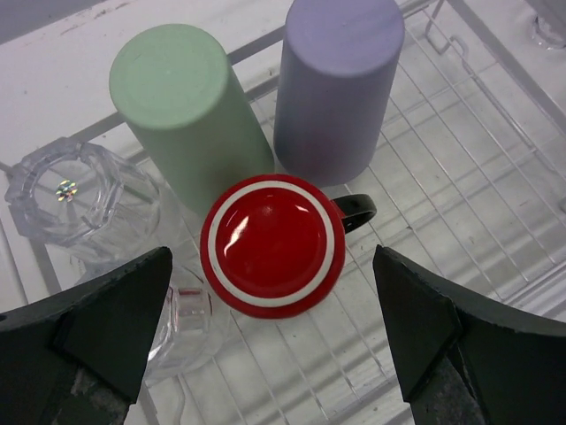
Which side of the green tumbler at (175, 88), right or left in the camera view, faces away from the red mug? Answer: left
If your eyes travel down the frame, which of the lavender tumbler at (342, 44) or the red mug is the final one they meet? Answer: the red mug
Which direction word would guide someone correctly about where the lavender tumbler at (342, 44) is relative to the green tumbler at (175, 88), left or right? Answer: right
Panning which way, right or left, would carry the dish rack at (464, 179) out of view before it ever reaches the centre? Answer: left
